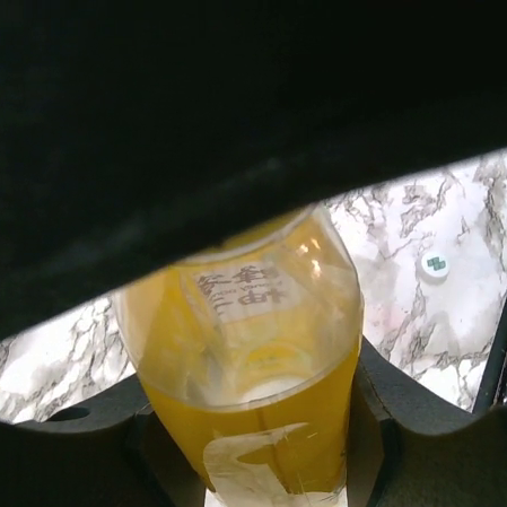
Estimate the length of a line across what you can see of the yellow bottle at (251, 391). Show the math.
True span ≈ 4.1 cm
Edges: (167, 429), (360, 343)
Span in pixels = √((360 - 167)² + (429 - 343)²) = 211 px
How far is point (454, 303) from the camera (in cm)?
41.9
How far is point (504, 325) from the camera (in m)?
0.414
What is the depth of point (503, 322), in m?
0.416
